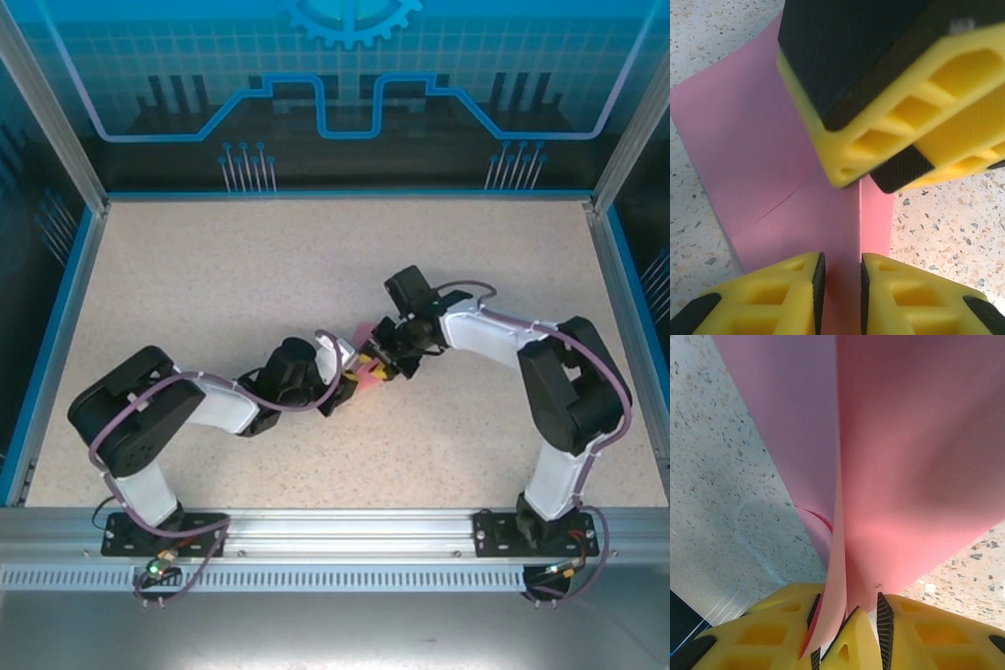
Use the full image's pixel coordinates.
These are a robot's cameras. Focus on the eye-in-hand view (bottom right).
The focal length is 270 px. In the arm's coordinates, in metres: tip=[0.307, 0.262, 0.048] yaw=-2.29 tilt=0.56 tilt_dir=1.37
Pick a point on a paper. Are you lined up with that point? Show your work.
Paper: pixel (922, 440)
Going straight down, the gripper lands at: (887, 542)
Gap right in the picture ≈ 0.006 m
Gap up in the picture ≈ 0.048 m
Picture right, in the arm's axes = (cos(yaw), sin(yaw)) = (cos(-2.29), sin(-2.29)) = (-0.659, -0.752)
Picture up, in the arm's axes = (-sin(yaw), cos(yaw)) = (0.752, -0.659)
Move = gap right × picture right + gap up × picture up = 0.006 × (-0.659, -0.752) + 0.048 × (0.752, -0.659) = (0.032, -0.036) m
Goal = tip + move = (0.307, 0.262) + (0.032, -0.036) = (0.339, 0.226) m
Distance to move = √(0.032² + (-0.036)²) = 0.048 m
Lined up (within 0.02 m)? 0.048 ≥ 0.02, so no
